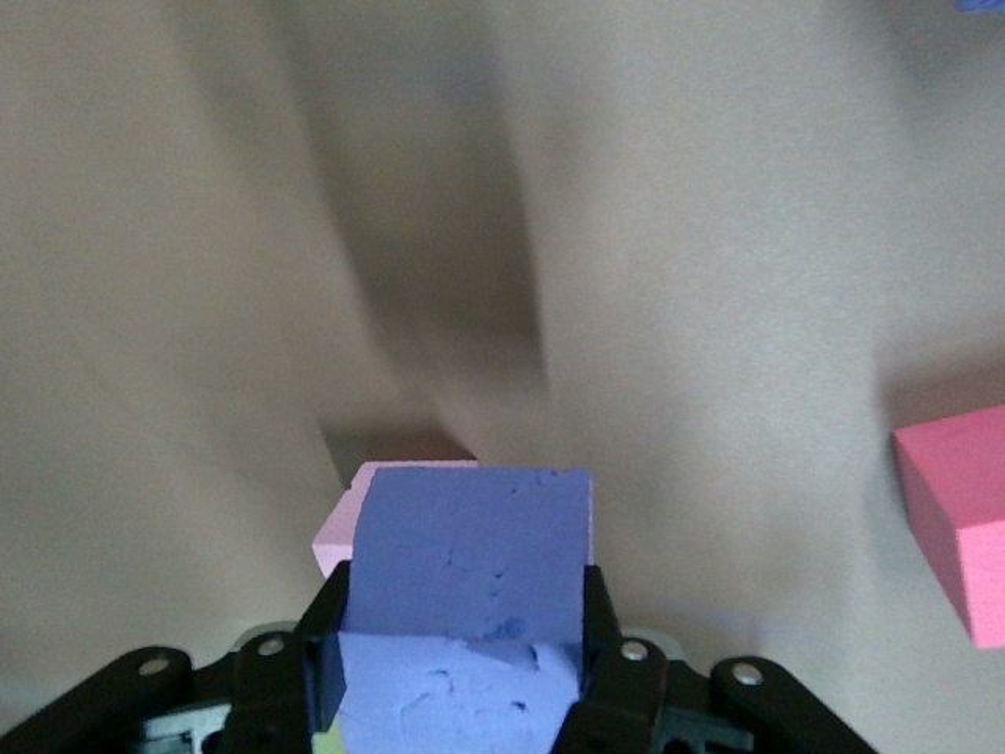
A grasp on the purple block located at x=468, y=553 requires a jaw opening of about 5.5 centimeters.
Checking the purple block located at x=468, y=553 against the pale pink block located at x=333, y=542, the one with less depth is the purple block.
